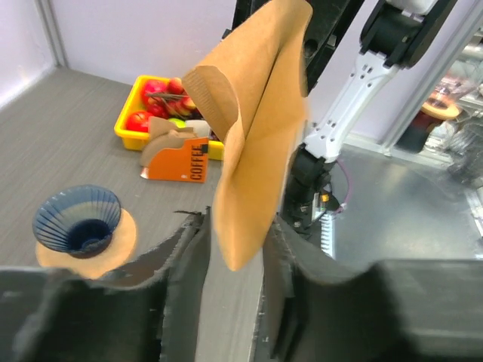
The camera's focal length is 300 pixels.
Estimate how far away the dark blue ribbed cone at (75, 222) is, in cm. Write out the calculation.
Real size: about 8.6 cm
Edge pixels: (68, 252), (86, 184)
Size in pixels = sqrt((86 - 68)^2 + (252 - 184)^2) = 70 px
Depth = focal length * real size / size in pixels = 300 * 8.6 / 70 = 36.9 cm
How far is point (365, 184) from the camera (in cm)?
75.8
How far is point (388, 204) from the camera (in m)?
0.725
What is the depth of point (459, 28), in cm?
63.9
